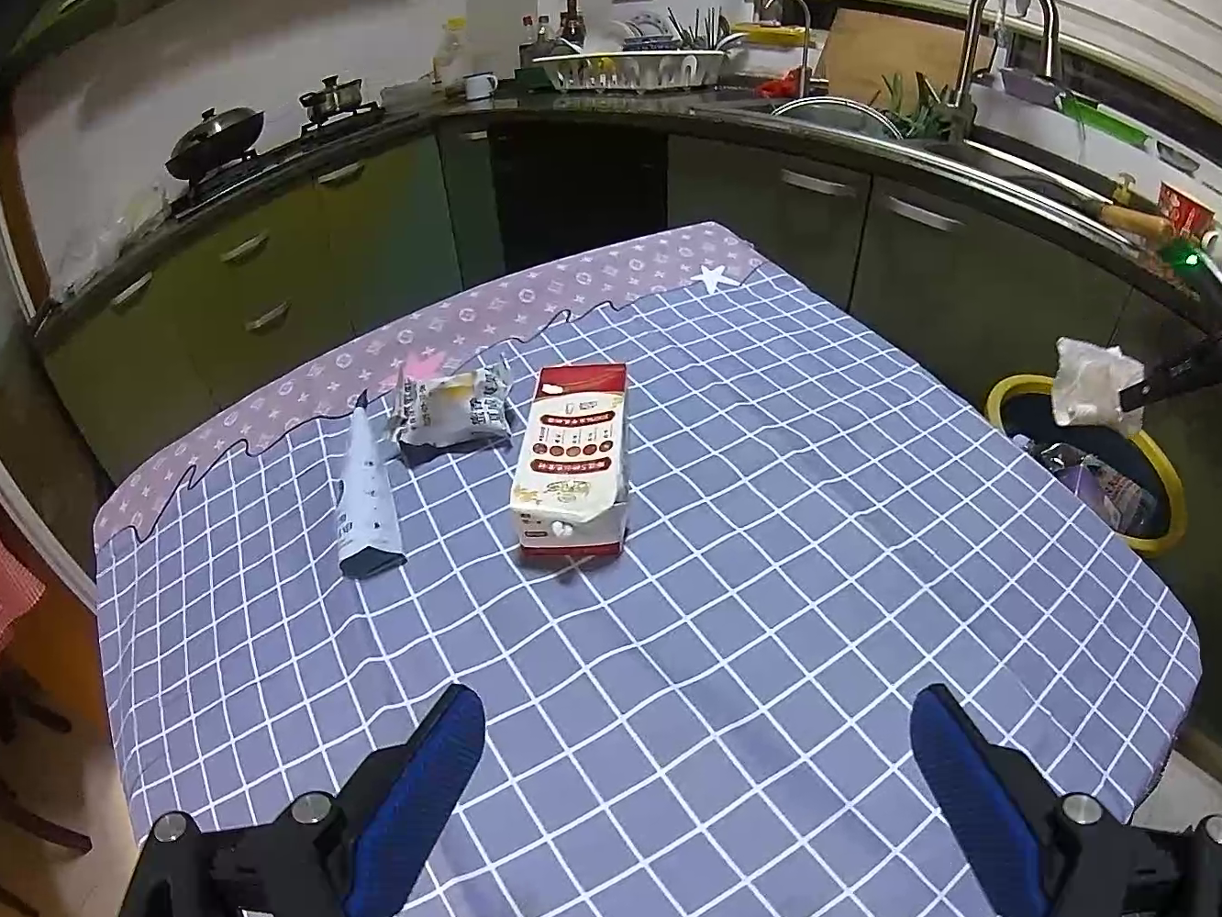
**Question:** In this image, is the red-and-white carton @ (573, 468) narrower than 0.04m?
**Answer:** nope

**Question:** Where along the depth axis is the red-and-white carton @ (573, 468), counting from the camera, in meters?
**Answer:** 0.267m

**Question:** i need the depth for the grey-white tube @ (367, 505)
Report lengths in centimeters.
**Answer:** 26.1cm

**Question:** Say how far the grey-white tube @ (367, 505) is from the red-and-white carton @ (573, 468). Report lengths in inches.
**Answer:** 4.5in

